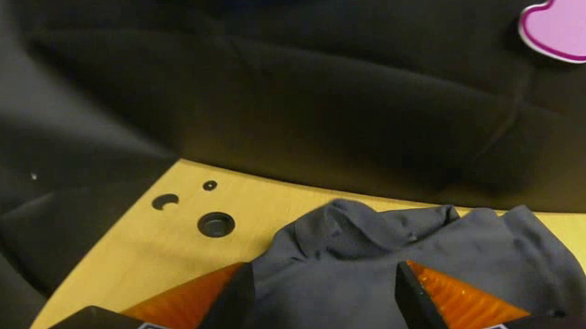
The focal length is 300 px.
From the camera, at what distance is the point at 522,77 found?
0.764 ft

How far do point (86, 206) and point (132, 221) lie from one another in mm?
209

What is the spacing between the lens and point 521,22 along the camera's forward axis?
0.614 ft

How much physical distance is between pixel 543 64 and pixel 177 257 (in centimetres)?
51.4

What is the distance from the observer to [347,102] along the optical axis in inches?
12.61

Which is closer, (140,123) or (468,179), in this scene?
(468,179)

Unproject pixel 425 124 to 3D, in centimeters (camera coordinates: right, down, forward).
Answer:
(15.5, -5.2, 32.0)

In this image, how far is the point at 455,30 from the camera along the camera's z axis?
0.22m

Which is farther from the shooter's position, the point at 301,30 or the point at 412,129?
the point at 412,129

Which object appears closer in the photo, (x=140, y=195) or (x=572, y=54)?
(x=572, y=54)

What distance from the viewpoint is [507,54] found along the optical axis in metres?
0.22

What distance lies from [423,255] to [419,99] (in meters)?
0.23

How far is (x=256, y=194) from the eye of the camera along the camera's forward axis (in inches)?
19.09

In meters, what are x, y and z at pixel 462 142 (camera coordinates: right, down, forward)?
(0.213, -0.028, 0.328)

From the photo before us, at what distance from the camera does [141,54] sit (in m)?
0.32

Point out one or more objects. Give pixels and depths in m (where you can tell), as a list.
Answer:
- dark grey garment (373, 298)
- wooden table (144, 251): 0.361 m

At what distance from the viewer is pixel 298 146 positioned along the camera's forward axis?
0.41 metres

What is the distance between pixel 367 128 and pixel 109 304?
412 mm
